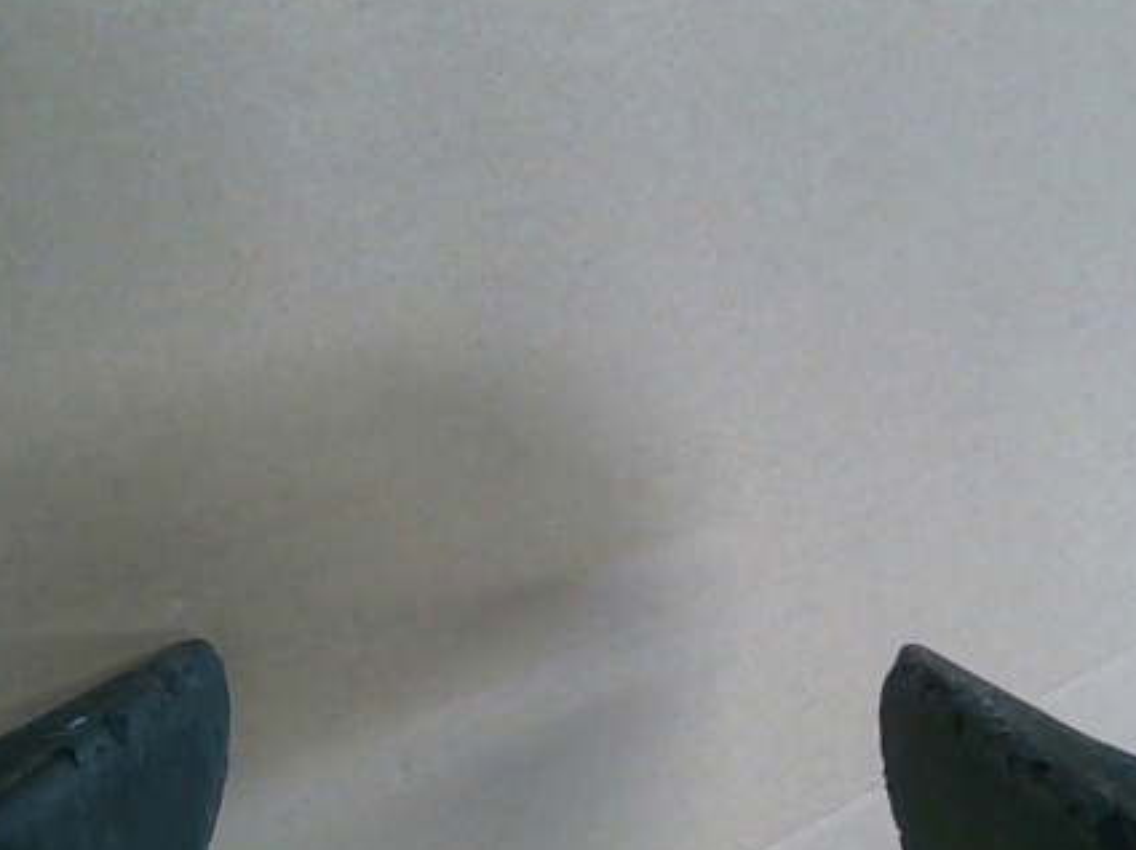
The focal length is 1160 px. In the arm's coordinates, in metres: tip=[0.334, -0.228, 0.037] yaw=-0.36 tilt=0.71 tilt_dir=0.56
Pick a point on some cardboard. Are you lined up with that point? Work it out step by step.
Cardboard: at (551, 306)
Where the gripper would land if it went straight down: (485, 615)
Offset right in the image ~ 0.010 m
Offset up in the image ~ 0.043 m
Image right, in the arm's axes = (cos(yaw), sin(yaw)) = (cos(-0.36), sin(-0.36)) = (0.936, -0.352)
Image up, in the arm's axes = (-sin(yaw), cos(yaw)) = (0.352, 0.936)
Move = offset right * image right + offset up * image up = 0.010 * (0.936, -0.352) + 0.043 * (0.352, 0.936) = (0.024, 0.037) m
Goal = tip + move = (0.334, -0.228) + (0.024, 0.037) = (0.358, -0.191) m
Length of the move = sqrt(0.024**2 + 0.037**2) = 0.044 m
Lined up (within 0.02 m)? 0.044 >= 0.02, so no
